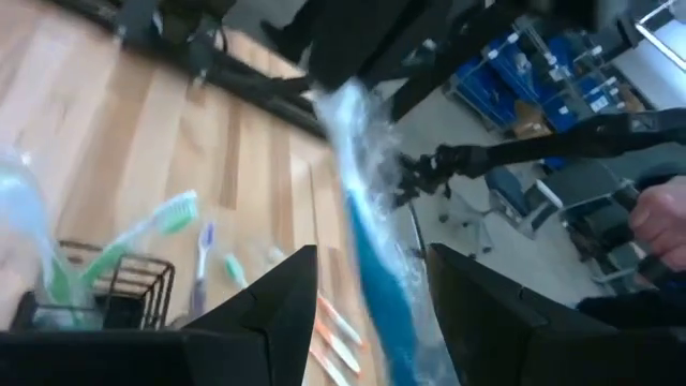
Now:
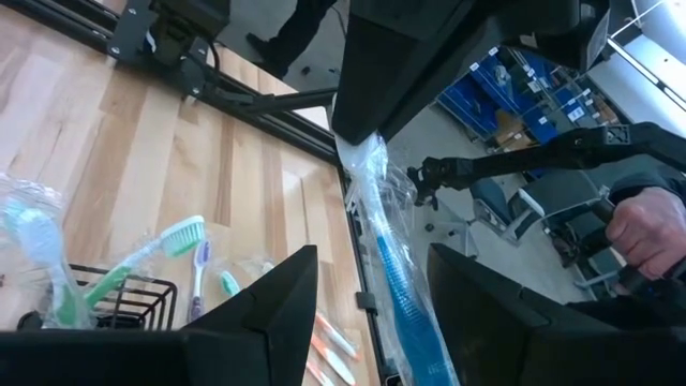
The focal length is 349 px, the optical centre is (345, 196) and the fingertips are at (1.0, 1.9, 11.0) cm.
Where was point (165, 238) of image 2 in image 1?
[158, 214]
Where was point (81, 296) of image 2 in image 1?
[76, 274]
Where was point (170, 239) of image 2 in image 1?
[163, 215]
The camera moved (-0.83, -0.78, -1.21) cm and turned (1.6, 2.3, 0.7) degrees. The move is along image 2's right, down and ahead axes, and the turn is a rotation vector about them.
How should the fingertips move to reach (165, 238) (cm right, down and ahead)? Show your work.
Match in image 1: (158, 214)
Lens distortion: small
Without the rotation = (158, 214) rotated by (-1.6, -2.3, -0.7) degrees = (139, 227)
Disparity in x = 139 - 165 = -26 px
Pixels from centre = 139 - 345 = -206 px
Depth = (focal length · move right - pixels from centre · move ahead) / disparity = (349 · (-0.83) - (-206) · (-1.21)) / (-26) = (-289.67 - 249.26) / (-26) = -538.93 / (-26) = 20.7 cm
Right of the camera = (x - centre x) · depth / focal length = (165 - 345) · 20.7 / 349 = -10.7 cm
Down from the camera = (y - centre y) · depth / focal length = (238 - 196) · 20.7 / 349 = 2.5 cm
Offset = (right, down, depth) - fingertips = (-10.7, 2.5, 20.7) - (1.0, 1.9, 11.0) = (-11.7, 0.6, 9.7) cm
If I closed now, would that point be between the fingertips? no
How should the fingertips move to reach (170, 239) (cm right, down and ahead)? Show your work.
Match in image 1: (163, 215)
Lens distortion: small
Without the rotation = (163, 215) rotated by (-1.6, -2.3, -0.7) degrees = (145, 228)
Disparity in x = 145 - 170 = -25 px
Pixels from centre = 145 - 345 = -200 px
Depth = (focal length · move right - pixels from centre · move ahead) / disparity = (349 · (-0.83) - (-200) · (-1.21)) / (-25) = (-289.67 - 242) / (-25) = -531.67 / (-25) = 21.3 cm
Right of the camera = (x - centre x) · depth / focal length = (170 - 345) · 21.3 / 349 = -10.7 cm
Down from the camera = (y - centre y) · depth / focal length = (239 - 196) · 21.3 / 349 = 2.6 cm
Offset = (right, down, depth) - fingertips = (-10.7, 2.6, 21.3) - (1.0, 1.9, 11.0) = (-11.7, 0.7, 10.3) cm
If I closed now, would that point be between the fingertips? no
